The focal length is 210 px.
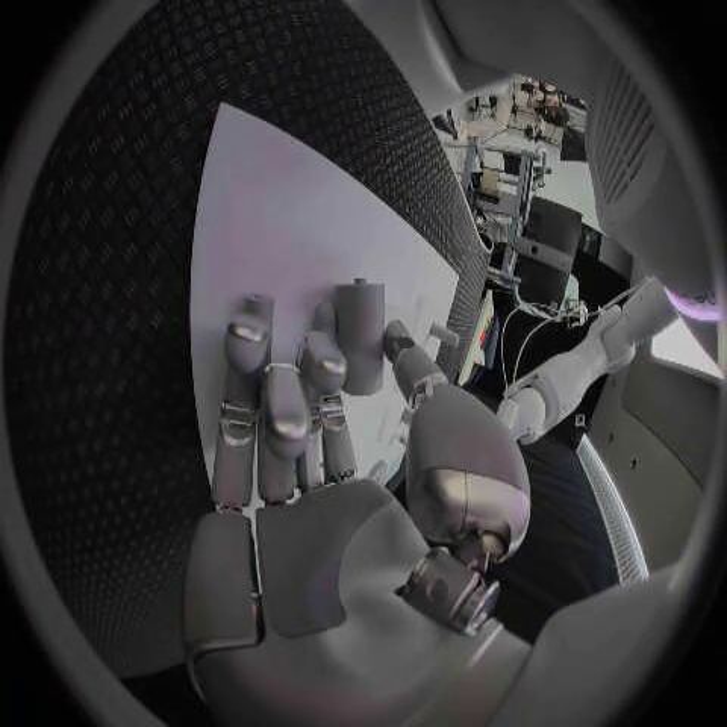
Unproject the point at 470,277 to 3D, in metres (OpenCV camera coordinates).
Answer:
(0.254, -0.156, 0.408)

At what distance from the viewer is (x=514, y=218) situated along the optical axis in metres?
0.79

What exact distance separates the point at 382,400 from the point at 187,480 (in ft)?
0.70

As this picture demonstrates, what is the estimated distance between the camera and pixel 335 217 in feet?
0.38

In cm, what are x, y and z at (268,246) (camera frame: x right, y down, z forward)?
(-4.7, -4.9, 9.4)

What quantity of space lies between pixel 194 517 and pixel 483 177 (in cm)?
151.7

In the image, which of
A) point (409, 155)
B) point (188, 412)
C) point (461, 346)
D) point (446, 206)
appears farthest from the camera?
point (461, 346)

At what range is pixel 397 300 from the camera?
201 mm

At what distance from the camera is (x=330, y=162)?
3.92 inches

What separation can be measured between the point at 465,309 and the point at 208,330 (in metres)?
0.51

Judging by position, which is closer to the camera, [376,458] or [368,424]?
[368,424]

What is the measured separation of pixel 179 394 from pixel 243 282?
60mm

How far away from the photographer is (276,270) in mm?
102

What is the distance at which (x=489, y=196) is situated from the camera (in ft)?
2.84

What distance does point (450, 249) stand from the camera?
0.912 feet

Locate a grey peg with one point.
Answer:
[361, 333]

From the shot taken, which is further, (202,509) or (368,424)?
(368,424)

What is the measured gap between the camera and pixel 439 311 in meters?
0.30
